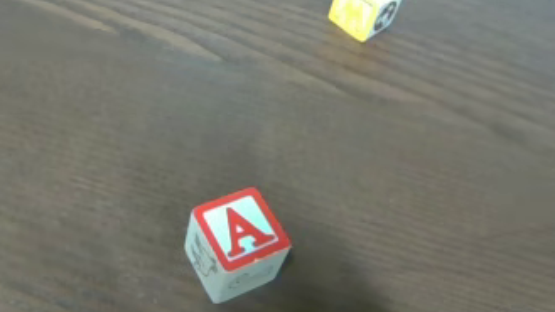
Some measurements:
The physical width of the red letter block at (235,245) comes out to 38 millimetres.
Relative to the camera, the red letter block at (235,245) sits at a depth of 205 millimetres.
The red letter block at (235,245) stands 30 millimetres high.
